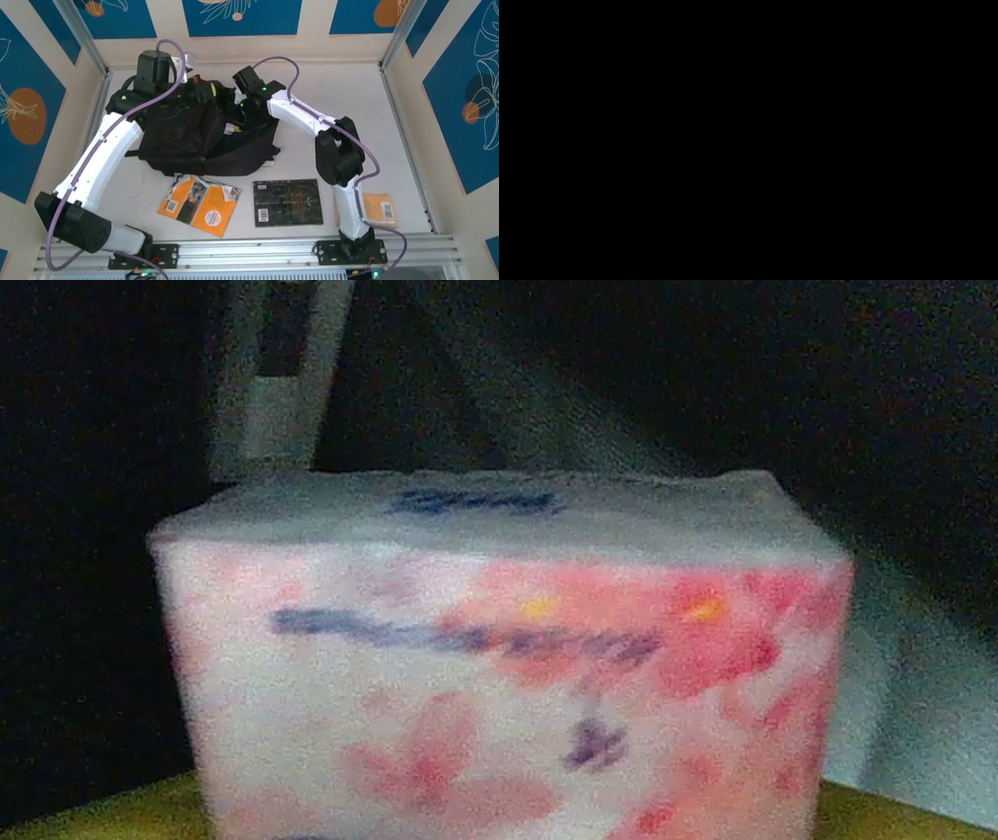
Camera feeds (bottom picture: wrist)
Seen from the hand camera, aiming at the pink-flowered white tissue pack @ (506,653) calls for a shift up.
